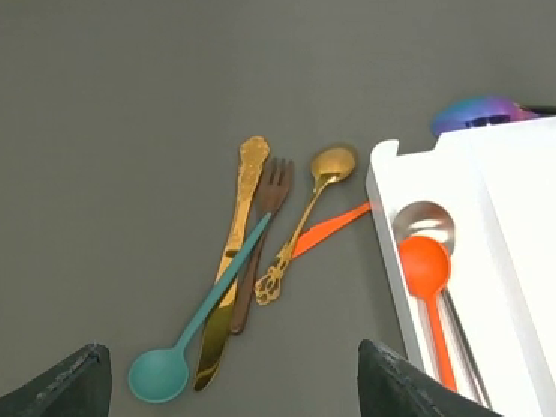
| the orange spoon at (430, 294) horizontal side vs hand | right |
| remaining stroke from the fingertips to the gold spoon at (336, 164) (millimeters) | 309 |
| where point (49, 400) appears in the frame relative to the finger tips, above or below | below |
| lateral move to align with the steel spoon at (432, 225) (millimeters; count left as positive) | -147 |
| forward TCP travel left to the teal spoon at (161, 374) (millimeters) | 139 |
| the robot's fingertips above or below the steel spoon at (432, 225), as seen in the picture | below |
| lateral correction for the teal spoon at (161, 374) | left |
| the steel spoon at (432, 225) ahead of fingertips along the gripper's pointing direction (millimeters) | 228 |
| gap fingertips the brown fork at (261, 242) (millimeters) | 324 |
